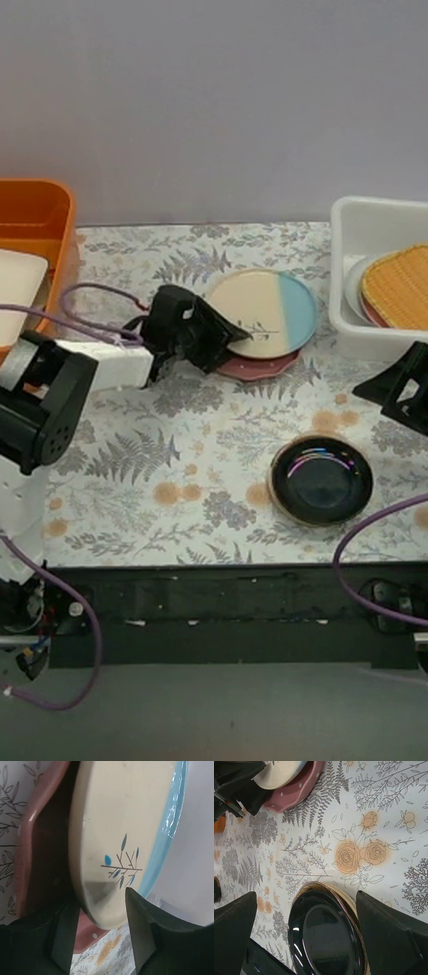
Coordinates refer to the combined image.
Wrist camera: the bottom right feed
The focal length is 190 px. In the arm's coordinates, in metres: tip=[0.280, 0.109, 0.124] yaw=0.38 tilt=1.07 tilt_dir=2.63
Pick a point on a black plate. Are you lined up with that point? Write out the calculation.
Black plate: at (327, 946)
Going straight down, the gripper lands at: (380, 879)
Offset right in the image ≈ -0.060 m
Offset up in the image ≈ -0.099 m
Image right, in the arm's axes = (cos(yaw), sin(yaw)) = (cos(0.38), sin(0.38)) = (0.929, 0.371)
Image up, in the arm's axes = (-sin(yaw), cos(yaw)) = (-0.371, 0.929)
Move = offset right × image right + offset up × image up = -0.060 × (0.929, 0.371) + (-0.099) × (-0.371, 0.929) = (-0.019, -0.114) m
Target = tip + move = (0.280, 0.109) + (-0.019, -0.114) = (0.261, -0.005) m
Distance to move = √((-0.019)² + (-0.114)²) = 0.116 m
Lined up (within 0.02 m)? 0.116 ≥ 0.02, so no
